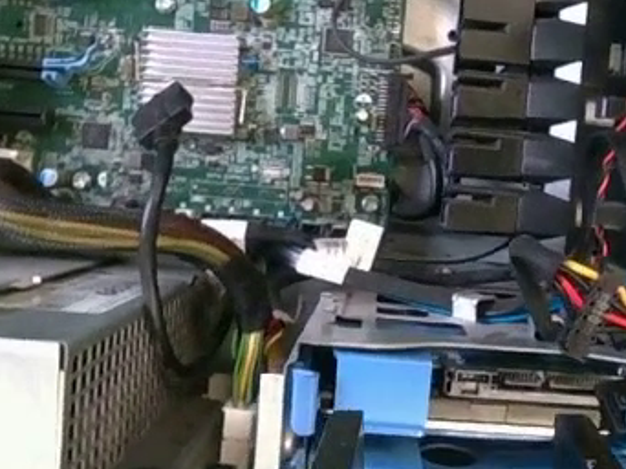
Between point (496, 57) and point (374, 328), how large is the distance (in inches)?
4.25

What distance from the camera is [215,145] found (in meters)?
0.34

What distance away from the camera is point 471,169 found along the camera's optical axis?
257 mm

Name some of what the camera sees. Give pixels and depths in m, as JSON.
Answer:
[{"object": "blue carrier strip", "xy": [379, 457], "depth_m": 0.213}, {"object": "mounted drive", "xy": [528, 381], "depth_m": 0.202}]

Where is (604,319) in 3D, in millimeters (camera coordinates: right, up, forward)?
(71, -21, 168)

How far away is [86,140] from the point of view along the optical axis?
34.5cm

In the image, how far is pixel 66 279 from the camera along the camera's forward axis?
11.76 inches

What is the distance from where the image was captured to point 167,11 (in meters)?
0.34

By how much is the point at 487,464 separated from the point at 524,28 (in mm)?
153

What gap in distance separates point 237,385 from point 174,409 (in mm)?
43

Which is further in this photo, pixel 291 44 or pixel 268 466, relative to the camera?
pixel 291 44

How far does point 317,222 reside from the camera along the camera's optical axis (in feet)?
1.11

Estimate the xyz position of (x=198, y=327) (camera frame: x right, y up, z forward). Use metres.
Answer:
(-0.049, -0.041, 0.325)

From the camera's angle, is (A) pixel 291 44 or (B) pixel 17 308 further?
(A) pixel 291 44

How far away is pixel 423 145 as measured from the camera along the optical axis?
322 millimetres

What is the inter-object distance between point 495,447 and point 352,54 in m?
0.17

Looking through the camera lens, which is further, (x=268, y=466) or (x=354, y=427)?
(x=268, y=466)

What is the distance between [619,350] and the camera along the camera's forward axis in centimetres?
20.5
